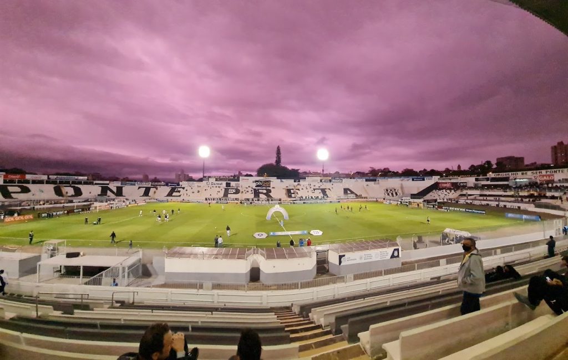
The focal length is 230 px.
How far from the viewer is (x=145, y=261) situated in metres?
16.9

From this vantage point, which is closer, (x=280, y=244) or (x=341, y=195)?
(x=280, y=244)

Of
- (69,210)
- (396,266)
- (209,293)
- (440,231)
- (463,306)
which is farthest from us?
(69,210)

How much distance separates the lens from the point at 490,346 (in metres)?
2.11

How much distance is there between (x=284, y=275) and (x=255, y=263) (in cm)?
285

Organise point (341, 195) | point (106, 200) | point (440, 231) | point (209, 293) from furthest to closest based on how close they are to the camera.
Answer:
point (341, 195) > point (106, 200) > point (440, 231) > point (209, 293)

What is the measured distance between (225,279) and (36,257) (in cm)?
1307

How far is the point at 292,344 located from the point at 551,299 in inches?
159

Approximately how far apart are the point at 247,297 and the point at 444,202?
63679 millimetres

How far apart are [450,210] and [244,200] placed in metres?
48.4

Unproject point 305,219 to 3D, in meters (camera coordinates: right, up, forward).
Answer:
(3.34, -6.20, 36.12)

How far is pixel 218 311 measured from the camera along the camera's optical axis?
7.55 meters

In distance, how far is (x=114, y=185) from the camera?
73.3 meters

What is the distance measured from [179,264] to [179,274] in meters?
0.60

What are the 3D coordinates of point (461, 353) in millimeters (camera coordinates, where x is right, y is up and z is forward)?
(1576, -1546, 2057)

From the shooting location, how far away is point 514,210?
44.0 metres

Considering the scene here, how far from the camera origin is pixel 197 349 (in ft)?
9.60

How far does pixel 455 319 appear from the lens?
2895 mm

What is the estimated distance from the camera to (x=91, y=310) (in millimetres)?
7379

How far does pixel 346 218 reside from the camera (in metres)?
36.4

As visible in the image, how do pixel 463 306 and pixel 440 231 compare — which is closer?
pixel 463 306

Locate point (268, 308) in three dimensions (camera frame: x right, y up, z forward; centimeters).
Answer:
(-56, -472, 846)

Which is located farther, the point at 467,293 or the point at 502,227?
the point at 502,227
